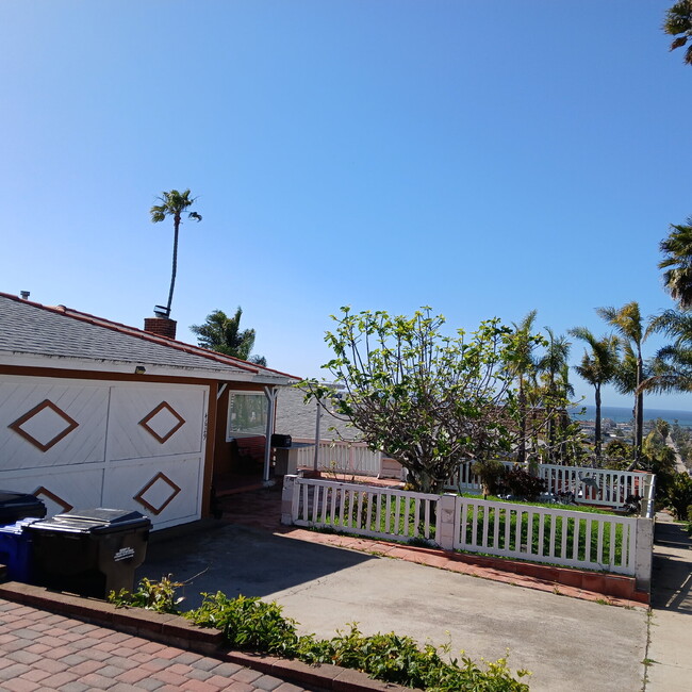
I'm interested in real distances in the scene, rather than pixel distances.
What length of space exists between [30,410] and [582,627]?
668cm

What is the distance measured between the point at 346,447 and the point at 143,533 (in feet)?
41.0

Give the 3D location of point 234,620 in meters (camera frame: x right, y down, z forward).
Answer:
(-0.83, 2.04, 4.54)

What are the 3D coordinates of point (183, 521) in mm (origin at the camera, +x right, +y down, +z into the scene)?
(-2645, 2853, 9961)

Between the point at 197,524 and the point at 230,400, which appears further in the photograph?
the point at 230,400

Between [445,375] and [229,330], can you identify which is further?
[229,330]

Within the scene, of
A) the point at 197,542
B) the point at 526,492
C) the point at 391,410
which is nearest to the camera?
the point at 197,542

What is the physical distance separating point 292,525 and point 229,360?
349 cm

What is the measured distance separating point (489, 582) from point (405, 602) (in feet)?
5.58

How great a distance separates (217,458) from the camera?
51.4 feet

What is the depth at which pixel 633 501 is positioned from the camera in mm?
13695

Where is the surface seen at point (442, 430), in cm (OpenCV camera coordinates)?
(167, 147, 1061)

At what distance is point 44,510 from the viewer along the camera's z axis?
6074 millimetres

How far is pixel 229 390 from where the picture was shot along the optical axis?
16.2m

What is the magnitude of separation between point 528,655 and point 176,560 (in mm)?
4575

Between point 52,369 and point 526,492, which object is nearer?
point 52,369

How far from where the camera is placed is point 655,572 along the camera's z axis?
976 centimetres

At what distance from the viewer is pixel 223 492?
42.7 ft

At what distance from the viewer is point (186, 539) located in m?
9.18

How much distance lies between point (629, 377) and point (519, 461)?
1441cm

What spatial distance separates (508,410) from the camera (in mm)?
10820

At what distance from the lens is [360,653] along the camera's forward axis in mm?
4191

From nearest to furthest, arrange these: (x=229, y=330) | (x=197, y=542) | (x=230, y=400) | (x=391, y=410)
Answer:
1. (x=197, y=542)
2. (x=391, y=410)
3. (x=230, y=400)
4. (x=229, y=330)
